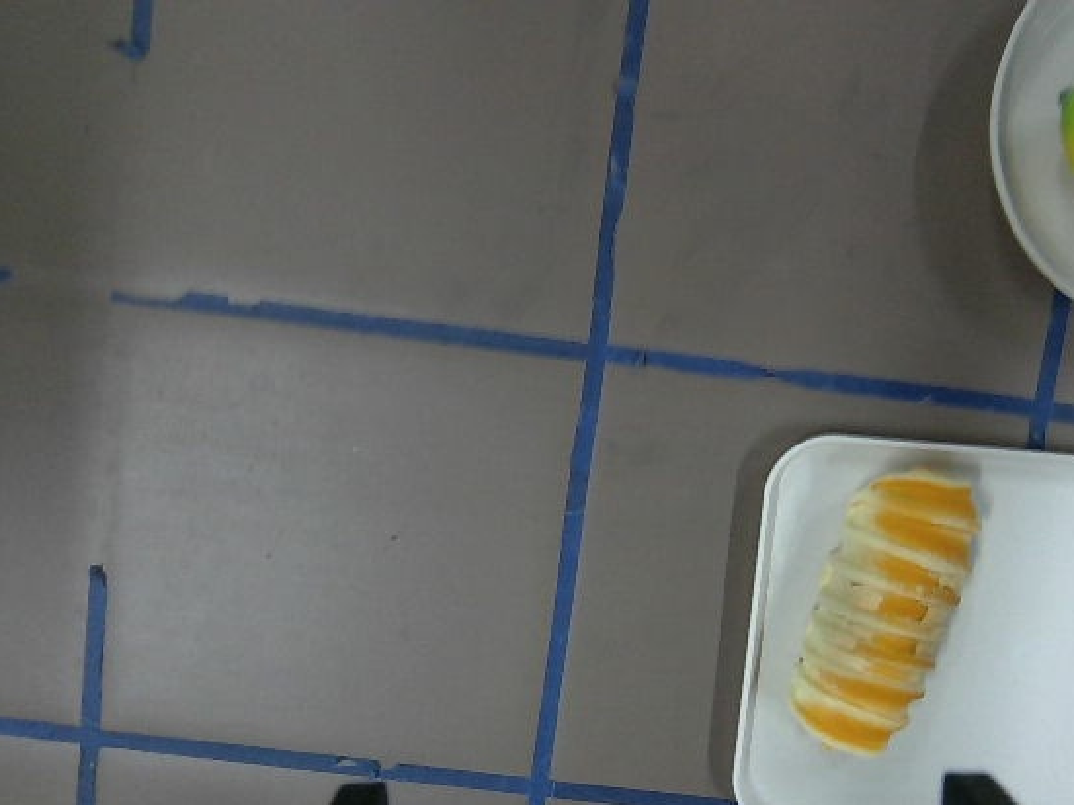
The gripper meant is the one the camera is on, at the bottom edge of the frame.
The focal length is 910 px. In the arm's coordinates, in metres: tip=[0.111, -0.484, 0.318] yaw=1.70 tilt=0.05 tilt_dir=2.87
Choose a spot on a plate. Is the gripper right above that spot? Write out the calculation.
Plate: at (1067, 688)
Where the gripper would land: (604, 538)
Error right in the picture ≈ 0.253 m
Error up in the picture ≈ -0.088 m
Picture right, in the arm's axes = (cos(yaw), sin(yaw)) = (cos(1.70), sin(1.70)) = (-0.129, 0.992)
Picture up, in the arm's axes = (-sin(yaw), cos(yaw)) = (-0.992, -0.129)
Move = error right * picture right + error up * picture up = 0.253 * (-0.129, 0.992) + (-0.088) * (-0.992, -0.129) = (0.055, 0.262) m
New position = tip + move = (0.111, -0.484) + (0.055, 0.262) = (0.166, -0.222) m
Distance to move = sqrt(0.055^2 + 0.262^2) = 0.268 m
Lined up (within 0.02 m)? 0.268 >= 0.02, so no
